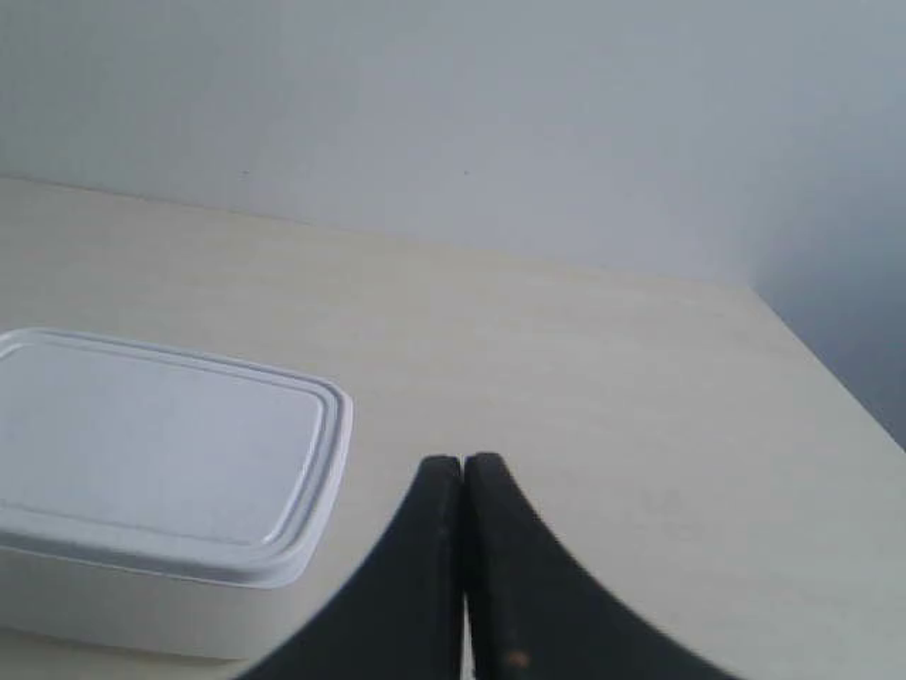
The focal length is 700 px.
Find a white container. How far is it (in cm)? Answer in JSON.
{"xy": [157, 483], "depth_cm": 28.7}
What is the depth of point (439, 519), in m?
0.093
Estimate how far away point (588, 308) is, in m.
0.658
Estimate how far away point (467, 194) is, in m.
0.700
